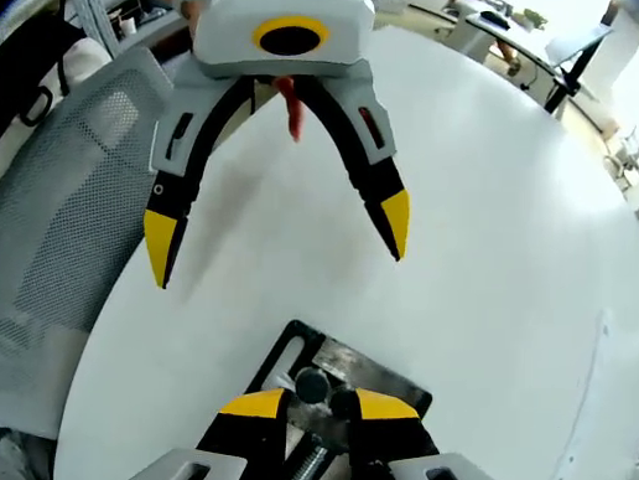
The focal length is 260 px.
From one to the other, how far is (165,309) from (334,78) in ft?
0.74

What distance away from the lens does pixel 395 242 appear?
0.592 ft

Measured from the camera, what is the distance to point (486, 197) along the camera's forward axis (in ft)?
0.88

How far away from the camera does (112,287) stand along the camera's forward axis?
0.24 m

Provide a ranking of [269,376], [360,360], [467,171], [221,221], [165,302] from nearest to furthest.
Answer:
[360,360], [269,376], [165,302], [221,221], [467,171]

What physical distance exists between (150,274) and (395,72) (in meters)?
0.45

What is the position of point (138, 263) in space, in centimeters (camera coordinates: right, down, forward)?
(-18.2, 1.9, 21.8)

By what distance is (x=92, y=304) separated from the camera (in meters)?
0.21

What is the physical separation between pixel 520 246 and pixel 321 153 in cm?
25.7

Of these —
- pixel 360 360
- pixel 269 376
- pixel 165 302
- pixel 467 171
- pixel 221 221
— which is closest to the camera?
pixel 360 360

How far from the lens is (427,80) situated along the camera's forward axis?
14.41 inches

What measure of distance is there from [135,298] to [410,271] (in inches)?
10.35

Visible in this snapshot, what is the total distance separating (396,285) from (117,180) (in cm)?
31.3

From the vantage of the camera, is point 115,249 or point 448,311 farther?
point 115,249

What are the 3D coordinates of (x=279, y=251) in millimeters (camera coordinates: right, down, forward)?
(-35, 10, 229)

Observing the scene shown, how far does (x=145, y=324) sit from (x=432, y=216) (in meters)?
0.30

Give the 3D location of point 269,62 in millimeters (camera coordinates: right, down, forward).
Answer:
(-22, -83, 100)

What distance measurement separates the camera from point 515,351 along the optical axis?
7.75 inches

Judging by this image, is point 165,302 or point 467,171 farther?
point 467,171

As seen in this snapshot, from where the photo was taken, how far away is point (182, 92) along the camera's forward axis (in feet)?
0.37

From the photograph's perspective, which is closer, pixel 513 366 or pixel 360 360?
pixel 360 360

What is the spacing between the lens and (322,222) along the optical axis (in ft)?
0.80

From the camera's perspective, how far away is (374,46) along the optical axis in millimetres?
406
